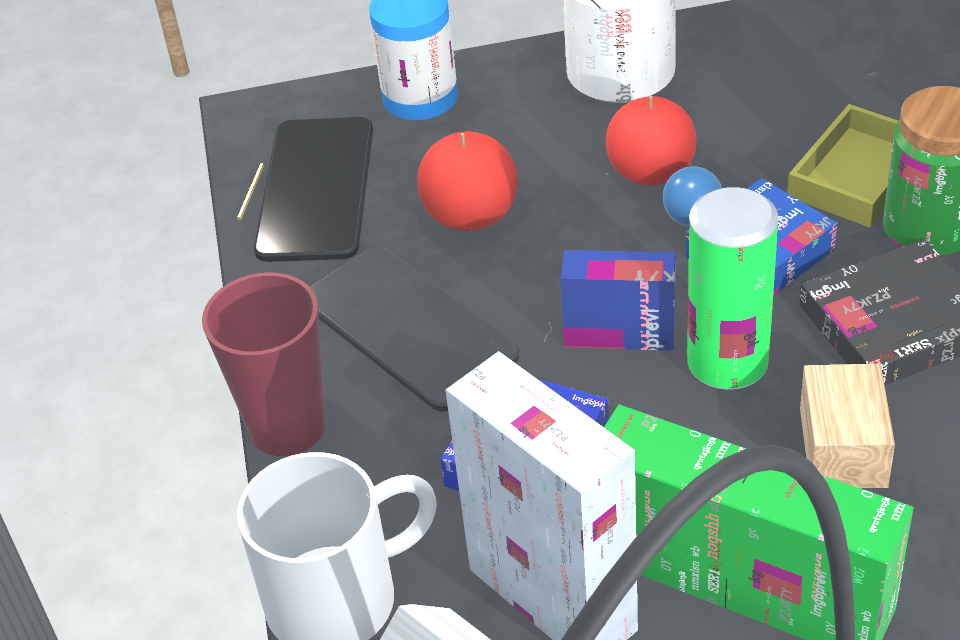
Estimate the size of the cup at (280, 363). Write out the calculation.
Actual span ≈ 11.8 cm
Edge pixels: (243, 277), (315, 442)
Span in pixels = √((315 - 243)² + (442 - 277)²) = 180 px
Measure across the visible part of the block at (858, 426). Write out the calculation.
Actual span ≈ 5.4 cm
Edge pixels: (802, 426), (891, 426)
Span in pixels = 891 - 802 = 89 px
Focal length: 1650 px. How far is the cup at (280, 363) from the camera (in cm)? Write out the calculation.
Distance from the camera = focal length × actual span / span in pixels = 1650 × 11.8 / 180 = 108.2 cm
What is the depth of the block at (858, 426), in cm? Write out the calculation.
Distance from the camera = focal length × actual span / span in pixels = 1650 × 5.4 / 89 = 100.1 cm
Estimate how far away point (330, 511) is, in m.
0.978
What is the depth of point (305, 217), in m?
1.212
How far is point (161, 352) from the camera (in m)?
2.427
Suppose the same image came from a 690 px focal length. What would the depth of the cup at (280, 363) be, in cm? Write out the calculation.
Distance from the camera = focal length × actual span / span in pixels = 690 × 11.8 / 180 = 45.2 cm
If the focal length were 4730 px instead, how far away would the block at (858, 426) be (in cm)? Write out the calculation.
Distance from the camera = focal length × actual span / span in pixels = 4730 × 5.4 / 89 = 287.0 cm
